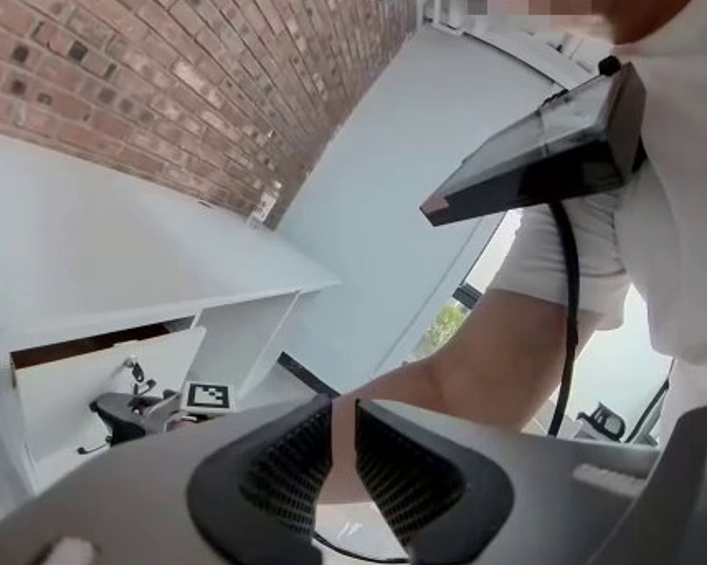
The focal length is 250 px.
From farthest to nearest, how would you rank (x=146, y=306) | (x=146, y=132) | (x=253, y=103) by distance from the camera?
(x=253, y=103) → (x=146, y=132) → (x=146, y=306)

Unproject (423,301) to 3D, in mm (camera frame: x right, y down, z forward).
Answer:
(427, 116, 1492)

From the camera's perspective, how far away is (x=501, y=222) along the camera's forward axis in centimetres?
170.1

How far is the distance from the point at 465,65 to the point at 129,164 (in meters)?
2.04

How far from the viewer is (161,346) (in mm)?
375

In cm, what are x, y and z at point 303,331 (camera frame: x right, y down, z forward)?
(-33.4, 32.5, 162.2)

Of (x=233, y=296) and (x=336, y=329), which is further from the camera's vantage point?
(x=336, y=329)

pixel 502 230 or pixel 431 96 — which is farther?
pixel 502 230

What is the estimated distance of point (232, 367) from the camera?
3.358 ft

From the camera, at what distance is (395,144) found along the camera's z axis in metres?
1.46

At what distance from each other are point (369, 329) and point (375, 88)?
163.6cm

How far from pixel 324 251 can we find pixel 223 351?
0.84 metres

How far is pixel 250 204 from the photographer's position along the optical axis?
1.23 metres

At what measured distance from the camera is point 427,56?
1.39 metres

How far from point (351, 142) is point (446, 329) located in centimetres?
150.7

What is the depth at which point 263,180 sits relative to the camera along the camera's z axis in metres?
1.21

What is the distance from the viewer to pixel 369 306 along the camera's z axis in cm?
154.6

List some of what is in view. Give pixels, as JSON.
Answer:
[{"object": "drawer", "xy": [106, 375]}]
